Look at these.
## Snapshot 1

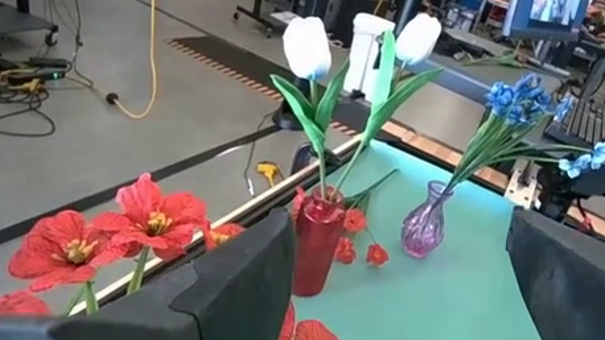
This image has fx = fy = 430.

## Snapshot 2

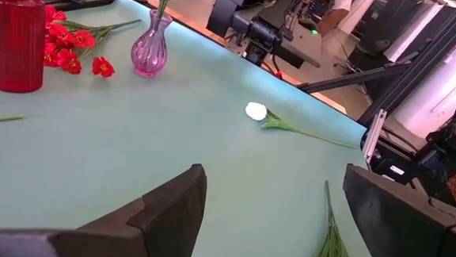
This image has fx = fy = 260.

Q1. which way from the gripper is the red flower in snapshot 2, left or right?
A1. left

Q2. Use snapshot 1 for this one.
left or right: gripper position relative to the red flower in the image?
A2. right

